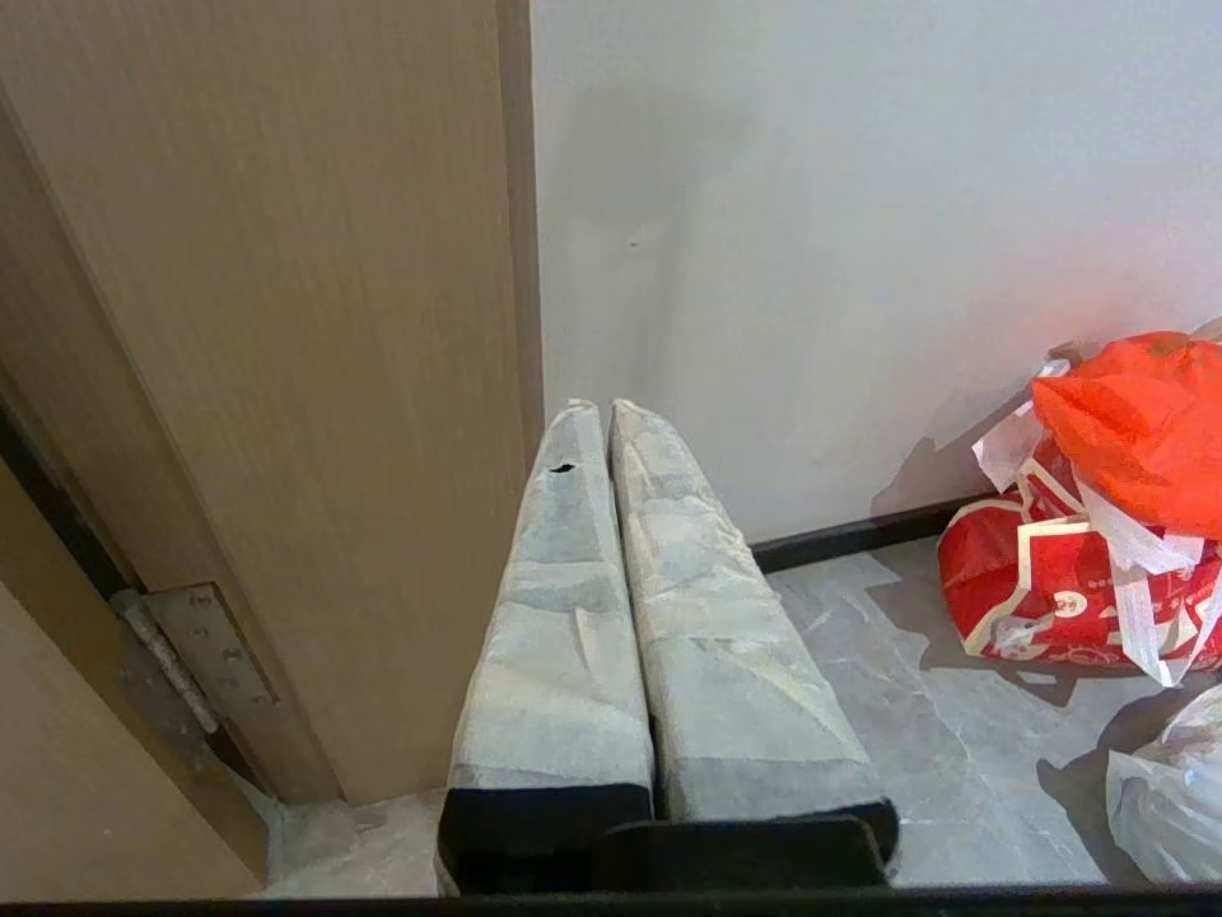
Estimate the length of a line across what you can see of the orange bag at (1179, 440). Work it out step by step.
True span ≈ 18.9 cm
Opposite edges: (1137, 336), (1220, 540)
Span in pixels = √((1220 - 1137)² + (540 - 336)²) = 220 px
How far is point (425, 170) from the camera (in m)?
0.335
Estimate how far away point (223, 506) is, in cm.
44.1
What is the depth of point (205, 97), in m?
0.298
